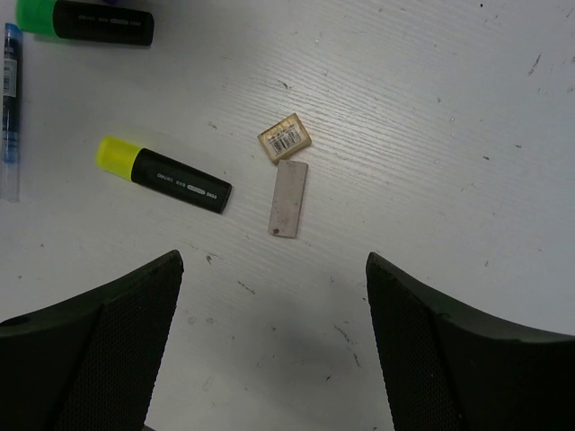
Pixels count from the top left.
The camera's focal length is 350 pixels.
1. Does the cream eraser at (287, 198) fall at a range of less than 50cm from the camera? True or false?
True.
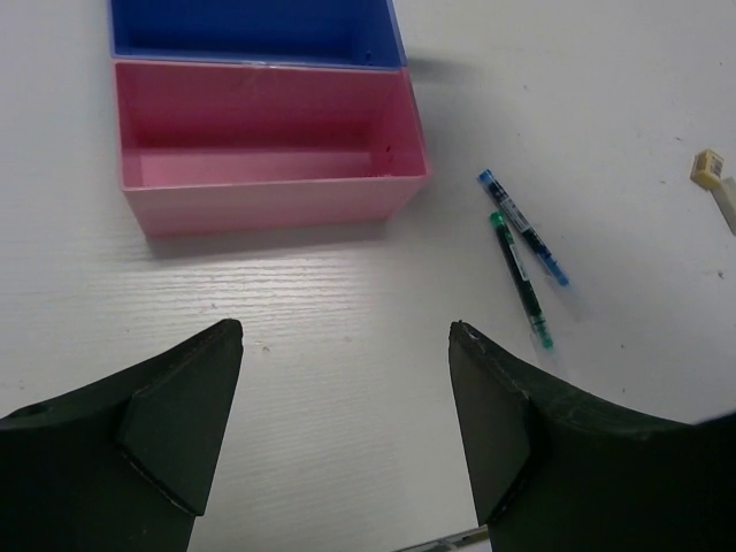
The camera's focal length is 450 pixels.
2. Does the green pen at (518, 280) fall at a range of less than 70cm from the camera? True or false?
True.
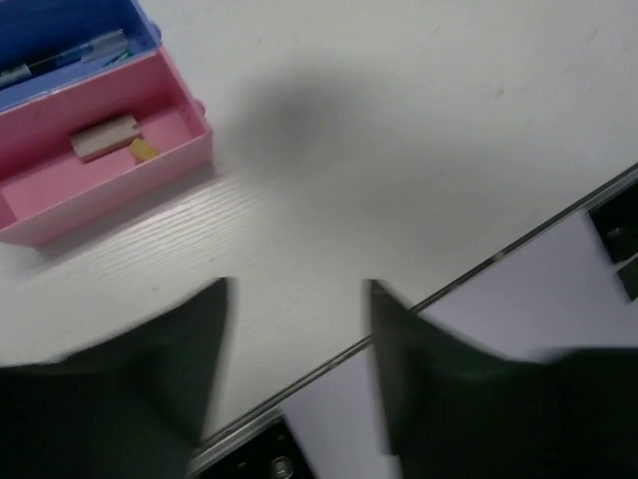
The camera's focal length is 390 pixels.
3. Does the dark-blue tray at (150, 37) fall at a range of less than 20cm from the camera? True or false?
False.
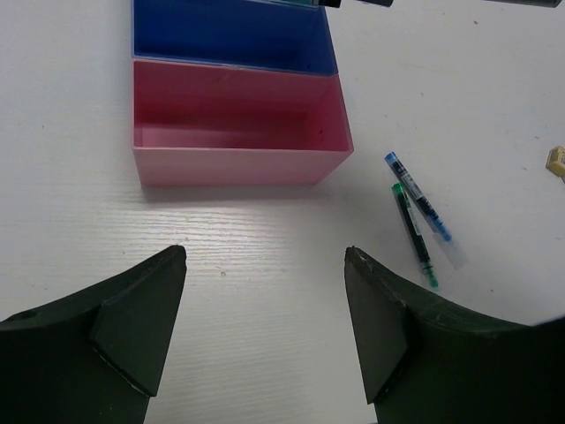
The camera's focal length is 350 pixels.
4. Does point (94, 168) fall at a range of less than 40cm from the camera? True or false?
True.
